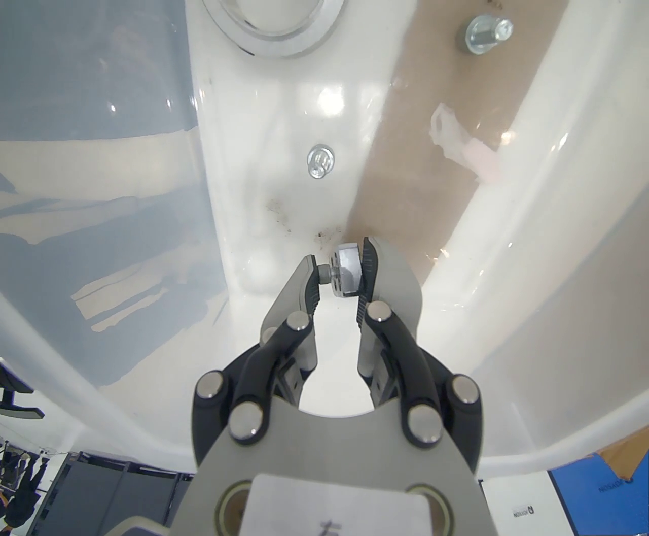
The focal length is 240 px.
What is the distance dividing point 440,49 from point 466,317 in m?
0.178

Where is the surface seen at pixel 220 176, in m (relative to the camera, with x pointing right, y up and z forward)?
(-0.055, 0.041, 0.120)

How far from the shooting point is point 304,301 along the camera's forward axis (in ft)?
0.331

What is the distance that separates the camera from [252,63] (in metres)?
0.092

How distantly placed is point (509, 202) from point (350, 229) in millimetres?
89

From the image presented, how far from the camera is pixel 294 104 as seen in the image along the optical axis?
0.102m

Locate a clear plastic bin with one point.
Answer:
(533, 255)

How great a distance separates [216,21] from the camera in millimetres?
77

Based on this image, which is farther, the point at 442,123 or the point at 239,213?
the point at 239,213

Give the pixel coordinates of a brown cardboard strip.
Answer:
(406,128)

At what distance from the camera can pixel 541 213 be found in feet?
0.447

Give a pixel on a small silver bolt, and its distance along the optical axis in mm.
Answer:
[347, 262], 121 mm

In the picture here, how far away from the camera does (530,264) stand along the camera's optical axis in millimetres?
159

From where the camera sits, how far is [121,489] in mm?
2559

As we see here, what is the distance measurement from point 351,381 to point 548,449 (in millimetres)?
175

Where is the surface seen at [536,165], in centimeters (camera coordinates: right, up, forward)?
(10.5, 4.7, 12.0)

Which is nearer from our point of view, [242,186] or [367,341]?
[367,341]

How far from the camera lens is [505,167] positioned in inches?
4.72

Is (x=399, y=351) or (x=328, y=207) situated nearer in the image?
(x=399, y=351)

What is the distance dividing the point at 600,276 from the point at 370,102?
181mm
